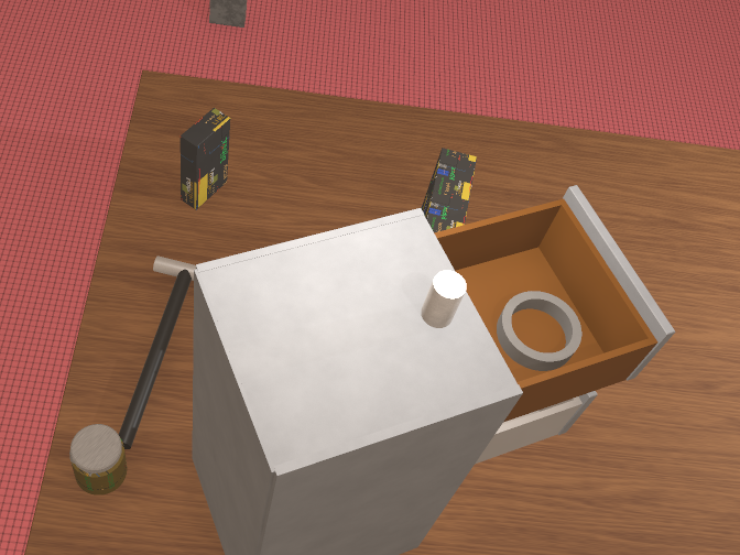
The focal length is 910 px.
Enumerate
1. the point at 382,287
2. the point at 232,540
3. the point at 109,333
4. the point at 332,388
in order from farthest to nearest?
the point at 109,333
the point at 232,540
the point at 382,287
the point at 332,388

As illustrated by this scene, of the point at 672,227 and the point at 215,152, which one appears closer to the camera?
the point at 215,152

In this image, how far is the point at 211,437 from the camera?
113.7cm

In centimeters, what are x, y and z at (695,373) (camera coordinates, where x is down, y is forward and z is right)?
(16.8, 161.8, 56.7)

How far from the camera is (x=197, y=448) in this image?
129.0 centimetres

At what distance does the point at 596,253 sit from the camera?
110.0 cm

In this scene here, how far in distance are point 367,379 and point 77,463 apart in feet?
1.776

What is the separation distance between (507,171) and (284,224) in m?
0.468

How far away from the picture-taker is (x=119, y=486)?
132.7 cm

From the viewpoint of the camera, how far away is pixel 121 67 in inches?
110.54

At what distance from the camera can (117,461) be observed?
1271mm

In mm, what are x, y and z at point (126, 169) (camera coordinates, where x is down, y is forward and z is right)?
(-200, 1660, -449)

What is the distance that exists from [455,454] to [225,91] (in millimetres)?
1040

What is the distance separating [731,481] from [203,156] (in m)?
1.024

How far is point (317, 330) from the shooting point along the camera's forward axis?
3.079ft

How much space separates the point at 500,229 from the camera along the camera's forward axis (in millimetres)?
1122

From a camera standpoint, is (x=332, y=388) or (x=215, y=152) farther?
(x=215, y=152)
